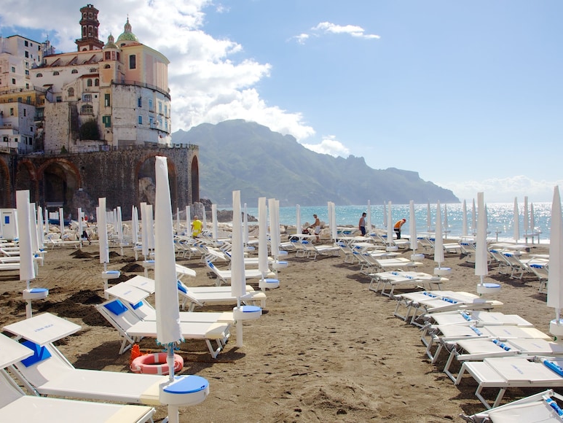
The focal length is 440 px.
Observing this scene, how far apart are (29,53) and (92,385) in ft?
218

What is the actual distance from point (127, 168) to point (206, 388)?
38.6 m

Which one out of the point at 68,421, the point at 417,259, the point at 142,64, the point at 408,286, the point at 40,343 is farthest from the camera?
the point at 142,64

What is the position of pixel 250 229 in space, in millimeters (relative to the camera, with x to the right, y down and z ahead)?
(-2025, 1152, 28242)

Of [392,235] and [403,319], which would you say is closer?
[403,319]

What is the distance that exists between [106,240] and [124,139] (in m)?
36.7

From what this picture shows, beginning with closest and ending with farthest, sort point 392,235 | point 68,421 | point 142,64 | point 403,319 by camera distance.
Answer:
point 68,421 → point 403,319 → point 392,235 → point 142,64

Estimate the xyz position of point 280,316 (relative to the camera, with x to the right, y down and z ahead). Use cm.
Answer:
(-1, 173, 727)

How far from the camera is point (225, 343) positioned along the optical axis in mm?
5774

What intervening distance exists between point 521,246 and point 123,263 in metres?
12.6

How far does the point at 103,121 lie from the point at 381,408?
45.1 metres

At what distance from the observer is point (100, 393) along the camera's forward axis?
366 centimetres

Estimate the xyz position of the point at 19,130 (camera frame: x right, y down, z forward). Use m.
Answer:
(-25.28, -7.75, 41.78)

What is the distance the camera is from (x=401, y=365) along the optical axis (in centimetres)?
493

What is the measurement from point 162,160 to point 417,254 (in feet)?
29.9

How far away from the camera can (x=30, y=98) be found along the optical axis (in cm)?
4474

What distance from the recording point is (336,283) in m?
10.2

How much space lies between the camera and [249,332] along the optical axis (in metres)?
6.32

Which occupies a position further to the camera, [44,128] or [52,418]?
[44,128]

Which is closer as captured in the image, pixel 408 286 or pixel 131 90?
pixel 408 286

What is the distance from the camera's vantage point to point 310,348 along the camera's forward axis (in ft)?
18.1

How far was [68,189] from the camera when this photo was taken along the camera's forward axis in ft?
144

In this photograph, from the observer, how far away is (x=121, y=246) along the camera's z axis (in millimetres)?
17406
